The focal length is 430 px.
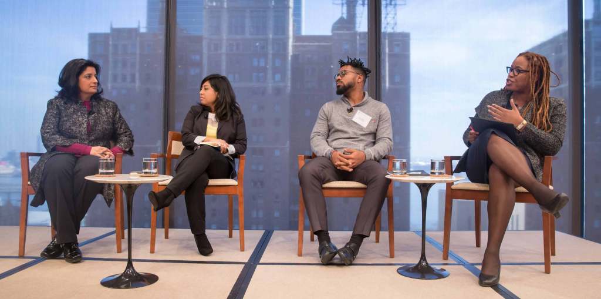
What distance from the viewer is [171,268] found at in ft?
7.69

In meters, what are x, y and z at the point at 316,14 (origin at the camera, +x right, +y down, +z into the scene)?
(0.14, -1.21, 3.88)

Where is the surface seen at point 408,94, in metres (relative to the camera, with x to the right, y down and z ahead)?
(0.95, -0.49, 3.81)

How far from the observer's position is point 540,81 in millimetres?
2588

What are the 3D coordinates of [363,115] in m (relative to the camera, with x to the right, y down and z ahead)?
(0.44, -0.24, 3.05)

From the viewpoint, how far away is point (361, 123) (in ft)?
9.96

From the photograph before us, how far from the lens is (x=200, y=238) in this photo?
104 inches

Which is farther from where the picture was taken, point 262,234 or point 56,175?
point 262,234

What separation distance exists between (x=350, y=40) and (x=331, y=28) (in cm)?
19

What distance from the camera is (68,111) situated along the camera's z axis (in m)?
2.77

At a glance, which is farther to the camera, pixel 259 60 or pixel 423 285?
pixel 259 60

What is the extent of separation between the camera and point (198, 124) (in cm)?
311

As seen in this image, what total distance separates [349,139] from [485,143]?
96 cm

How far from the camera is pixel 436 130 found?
150 inches

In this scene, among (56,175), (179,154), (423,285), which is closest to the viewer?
(423,285)

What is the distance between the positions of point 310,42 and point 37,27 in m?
2.31

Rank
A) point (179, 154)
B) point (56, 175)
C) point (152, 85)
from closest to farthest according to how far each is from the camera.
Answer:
point (56, 175), point (179, 154), point (152, 85)

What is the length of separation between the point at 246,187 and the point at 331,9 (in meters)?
1.77

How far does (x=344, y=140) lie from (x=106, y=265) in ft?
5.49

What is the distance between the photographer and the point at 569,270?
2373mm

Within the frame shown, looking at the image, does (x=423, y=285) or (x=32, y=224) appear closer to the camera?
(x=423, y=285)

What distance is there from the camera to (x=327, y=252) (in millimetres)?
2377

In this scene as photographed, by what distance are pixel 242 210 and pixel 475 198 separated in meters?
1.42
